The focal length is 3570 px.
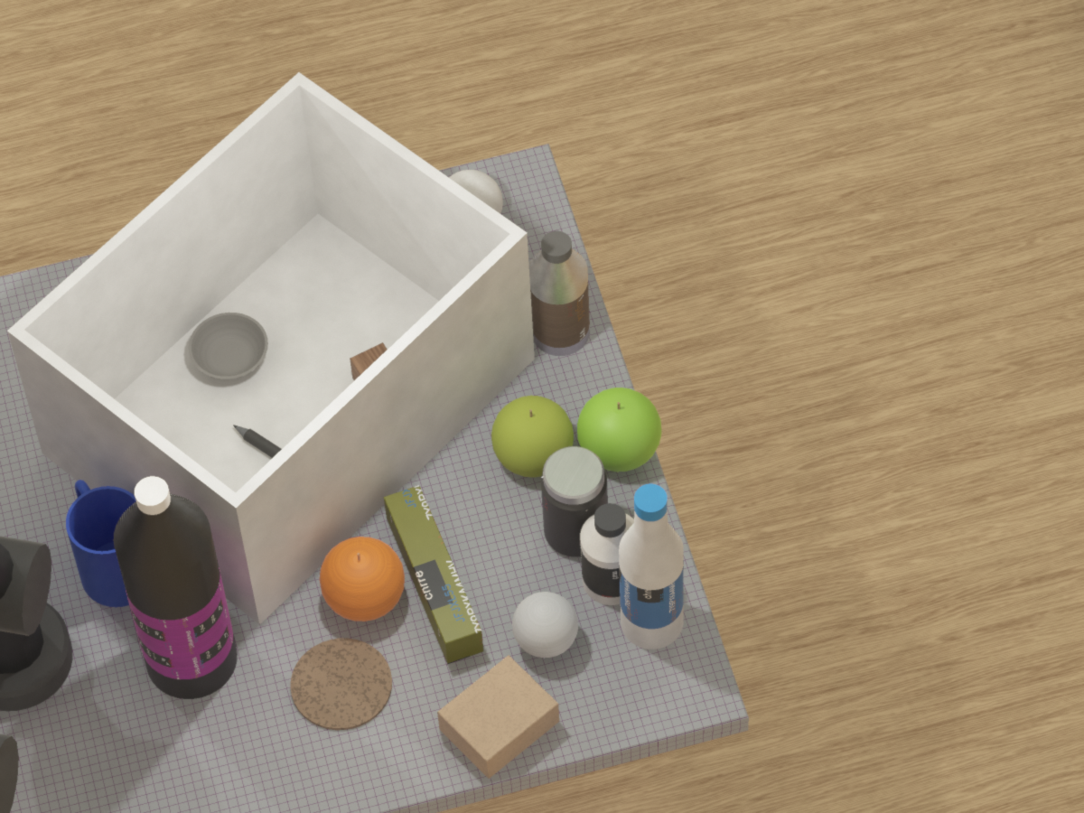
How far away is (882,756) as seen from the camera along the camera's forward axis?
13.361ft

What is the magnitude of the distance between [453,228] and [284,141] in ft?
0.661

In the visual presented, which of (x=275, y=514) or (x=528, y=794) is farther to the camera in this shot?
(x=528, y=794)

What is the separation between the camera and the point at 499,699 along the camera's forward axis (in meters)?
3.340

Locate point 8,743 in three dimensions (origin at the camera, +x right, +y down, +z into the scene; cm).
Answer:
(-41.8, 26.5, 279.9)

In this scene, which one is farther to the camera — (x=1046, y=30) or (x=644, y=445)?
(x=1046, y=30)

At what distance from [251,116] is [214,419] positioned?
30.8cm

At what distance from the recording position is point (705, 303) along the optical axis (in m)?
4.414

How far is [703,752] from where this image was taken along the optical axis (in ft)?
13.395

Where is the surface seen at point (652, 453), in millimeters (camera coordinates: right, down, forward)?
(108, 45, 3482)

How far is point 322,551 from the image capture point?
135.81 inches

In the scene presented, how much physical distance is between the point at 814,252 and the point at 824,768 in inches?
28.19

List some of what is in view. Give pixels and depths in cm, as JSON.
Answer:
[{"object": "bottle", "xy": [559, 296], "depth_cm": 349.9}]

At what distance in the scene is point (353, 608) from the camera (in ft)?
11.102

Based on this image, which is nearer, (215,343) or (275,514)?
(275,514)

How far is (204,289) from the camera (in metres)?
3.591

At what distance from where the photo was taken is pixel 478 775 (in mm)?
3340

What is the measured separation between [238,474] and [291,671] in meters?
0.228
